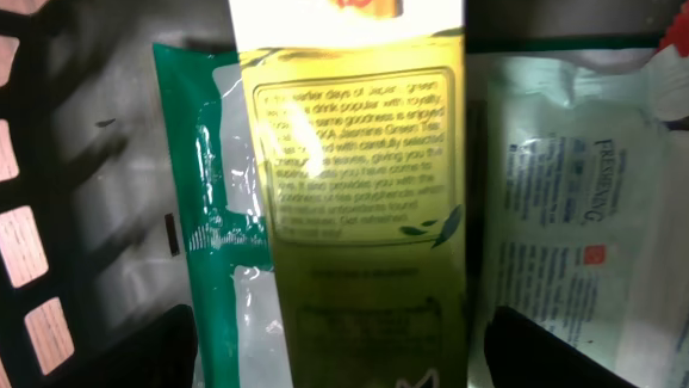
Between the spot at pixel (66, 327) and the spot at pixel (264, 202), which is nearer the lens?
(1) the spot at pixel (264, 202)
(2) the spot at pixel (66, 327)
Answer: (1)
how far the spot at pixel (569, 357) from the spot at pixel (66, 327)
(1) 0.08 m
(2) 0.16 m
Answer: (2)
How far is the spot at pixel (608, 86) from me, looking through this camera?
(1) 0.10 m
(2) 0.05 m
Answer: (1)
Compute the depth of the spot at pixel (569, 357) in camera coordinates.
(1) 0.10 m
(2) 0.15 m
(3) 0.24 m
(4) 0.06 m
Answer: (4)
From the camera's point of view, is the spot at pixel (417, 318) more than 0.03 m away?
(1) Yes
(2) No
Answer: (1)
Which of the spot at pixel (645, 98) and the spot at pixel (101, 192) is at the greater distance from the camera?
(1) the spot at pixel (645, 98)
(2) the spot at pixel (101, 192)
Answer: (2)
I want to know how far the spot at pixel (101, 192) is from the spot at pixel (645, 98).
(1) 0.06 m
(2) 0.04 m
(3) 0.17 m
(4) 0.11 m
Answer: (3)
